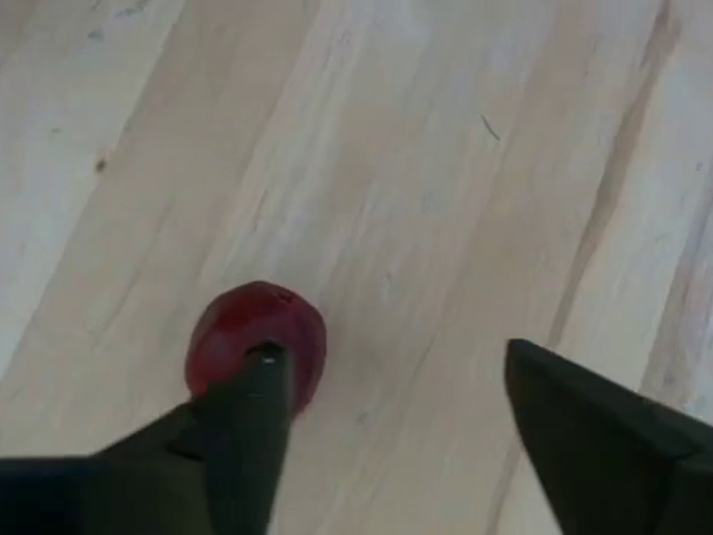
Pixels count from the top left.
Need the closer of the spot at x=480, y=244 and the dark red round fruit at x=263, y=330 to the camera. That's the dark red round fruit at x=263, y=330.
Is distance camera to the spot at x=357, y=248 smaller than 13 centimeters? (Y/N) N
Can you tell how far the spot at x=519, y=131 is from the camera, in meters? Approximately 0.201 meters.
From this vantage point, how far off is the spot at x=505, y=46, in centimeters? 20.4 centimeters, roughly.
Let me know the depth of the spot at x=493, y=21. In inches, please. 8.0 inches or so.
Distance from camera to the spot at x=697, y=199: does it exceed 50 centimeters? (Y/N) N
